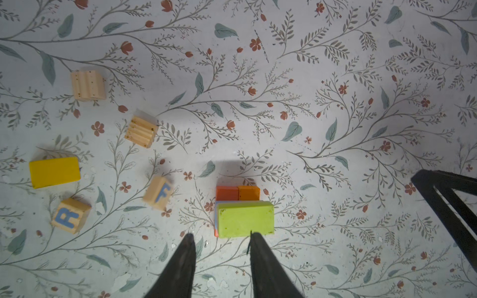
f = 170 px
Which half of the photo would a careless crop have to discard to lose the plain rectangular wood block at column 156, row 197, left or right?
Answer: left
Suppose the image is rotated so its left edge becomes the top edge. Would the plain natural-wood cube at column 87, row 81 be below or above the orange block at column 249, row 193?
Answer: above
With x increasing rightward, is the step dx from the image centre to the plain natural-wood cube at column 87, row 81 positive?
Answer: no
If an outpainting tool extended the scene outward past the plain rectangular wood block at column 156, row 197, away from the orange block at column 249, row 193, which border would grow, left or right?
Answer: left
